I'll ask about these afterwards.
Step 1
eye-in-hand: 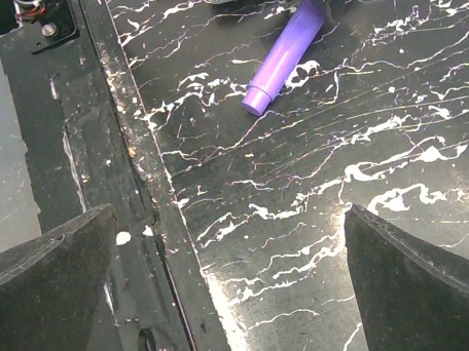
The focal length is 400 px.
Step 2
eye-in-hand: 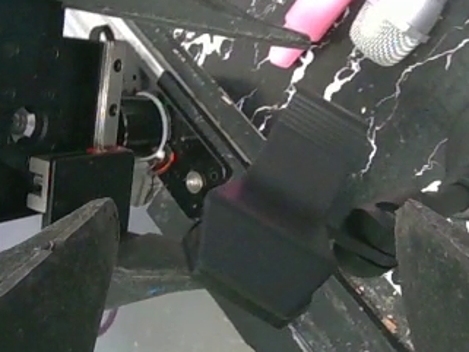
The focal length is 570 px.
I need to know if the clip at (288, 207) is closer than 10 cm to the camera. Nope.
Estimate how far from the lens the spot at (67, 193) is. Around 23.4 cm.
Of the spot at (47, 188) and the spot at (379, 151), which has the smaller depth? The spot at (47, 188).
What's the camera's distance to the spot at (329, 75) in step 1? Around 44.2 cm.
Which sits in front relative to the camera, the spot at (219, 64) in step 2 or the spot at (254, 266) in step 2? The spot at (254, 266) in step 2.
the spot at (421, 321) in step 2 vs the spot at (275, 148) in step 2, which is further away The spot at (275, 148) in step 2.
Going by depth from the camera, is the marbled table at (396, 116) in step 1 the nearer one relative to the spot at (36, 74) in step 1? Yep.
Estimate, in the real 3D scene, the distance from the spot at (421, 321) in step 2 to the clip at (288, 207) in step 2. Around 4.5 cm.
